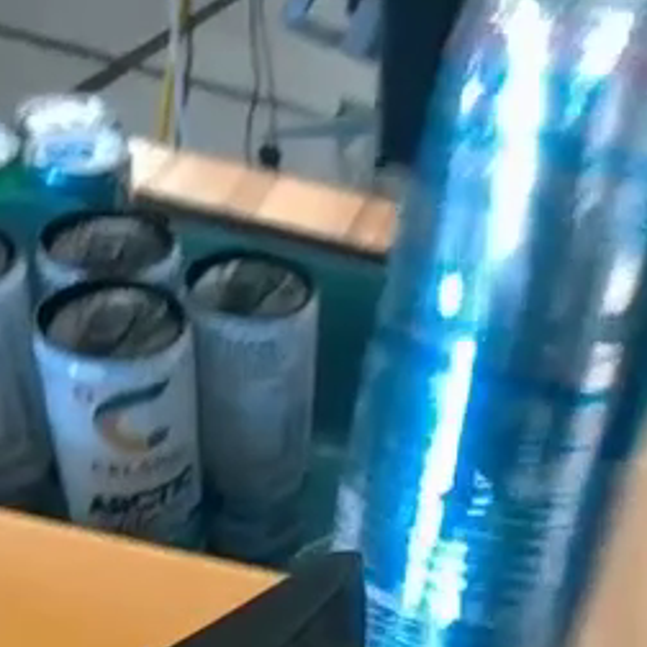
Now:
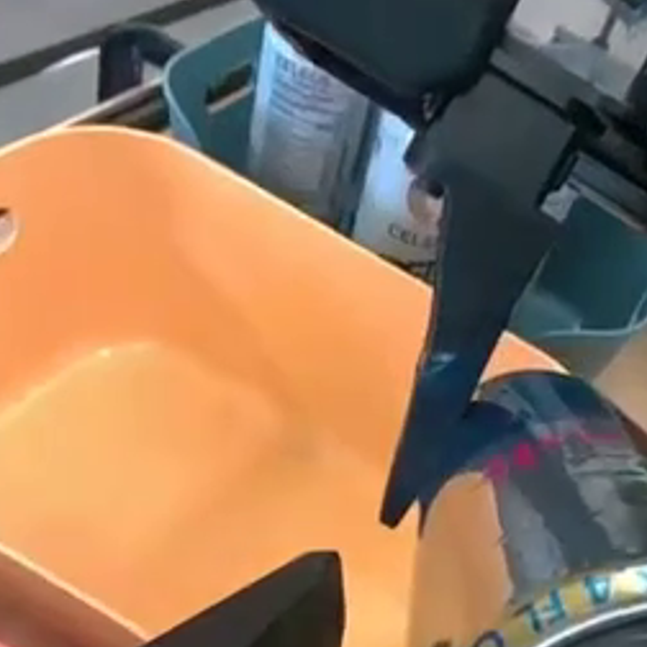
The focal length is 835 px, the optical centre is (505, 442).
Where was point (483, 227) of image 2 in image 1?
moved
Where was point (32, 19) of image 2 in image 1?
out of view
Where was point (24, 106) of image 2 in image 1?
out of view
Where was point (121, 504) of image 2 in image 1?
out of view
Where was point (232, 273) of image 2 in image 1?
out of view
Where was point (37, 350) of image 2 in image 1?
out of view
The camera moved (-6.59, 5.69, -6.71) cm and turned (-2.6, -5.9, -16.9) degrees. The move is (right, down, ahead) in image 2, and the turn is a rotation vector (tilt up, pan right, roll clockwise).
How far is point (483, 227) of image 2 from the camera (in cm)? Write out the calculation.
Match in image 1: it moved, so can't triangulate
Estimated depth ≈ 14.7 cm
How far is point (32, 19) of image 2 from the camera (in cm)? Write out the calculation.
Match in image 1: out of view, so can't triangulate
Estimated depth ≈ 195.0 cm
